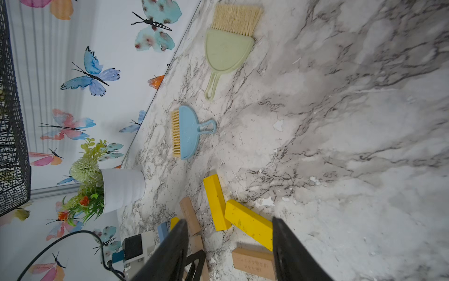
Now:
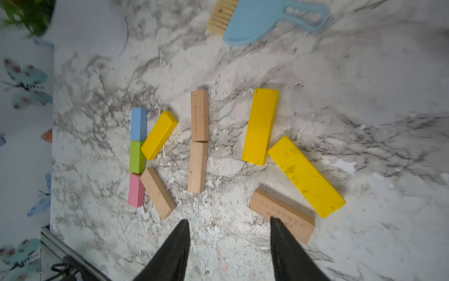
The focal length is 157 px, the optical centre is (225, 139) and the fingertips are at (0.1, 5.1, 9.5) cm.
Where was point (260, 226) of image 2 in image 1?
[252, 280]
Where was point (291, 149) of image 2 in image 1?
[233, 208]
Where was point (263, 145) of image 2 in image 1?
[221, 214]
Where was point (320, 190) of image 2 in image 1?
[259, 230]
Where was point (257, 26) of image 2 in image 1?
[192, 143]
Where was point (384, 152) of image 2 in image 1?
[278, 181]
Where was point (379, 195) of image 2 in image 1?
[294, 212]
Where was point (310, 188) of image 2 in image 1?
[254, 231]
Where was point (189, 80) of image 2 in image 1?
[177, 190]
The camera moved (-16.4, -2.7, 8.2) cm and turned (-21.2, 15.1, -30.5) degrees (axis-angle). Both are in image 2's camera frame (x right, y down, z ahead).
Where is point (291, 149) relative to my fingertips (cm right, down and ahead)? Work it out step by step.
In image 1: (233, 208)
Lens distortion: small
Without the rotation = (233, 208) rotated by (21.2, -15.1, 30.5) degrees = (173, 134)
Shift in x = 173 - 291 = -118 px
Pixels from centre = 173 - 225 = -52 px
Depth = (focal length * move right - pixels from centre * move ahead) / shift = (157 * (-16.4) - (-52) * 8.2) / (-118) = (-2574.8 - (-426.4)) / (-118) = -2148.4 / (-118) = 18.2 cm
Right of the camera ~ 7.5 cm
Down from the camera ~ 1.0 cm
Offset = (right, down, depth) - fingertips = (7.5, 1.0, 18.2) - (0.1, 5.1, 9.5) = (7.4, -4.1, 8.7) cm
If I closed now, would that point be between the fingertips? no
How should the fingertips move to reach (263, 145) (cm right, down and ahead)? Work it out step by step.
In image 1: (221, 214)
Lens distortion: small
Without the rotation = (221, 214) rotated by (21.2, -15.1, 30.5) degrees = (160, 133)
Shift in x = 160 - 263 = -103 px
Pixels from centre = 160 - 225 = -65 px
Depth = (focal length * move right - pixels from centre * move ahead) / shift = (157 * (-16.4) - (-65) * 8.2) / (-103) = (-2574.8 - (-533)) / (-103) = -2041.8 / (-103) = 19.8 cm
Right of the camera = (x - centre x) * depth / focal length = (263 - 225) * 19.8 / 157 = 4.8 cm
Down from the camera = (y - centre y) * depth / focal length = (145 - 139) * 19.8 / 157 = 0.8 cm
Offset = (right, down, depth) - fingertips = (4.8, 0.8, 19.8) - (0.1, 5.1, 9.5) = (4.7, -4.3, 10.3) cm
If I closed now, would that point be between the fingertips? no
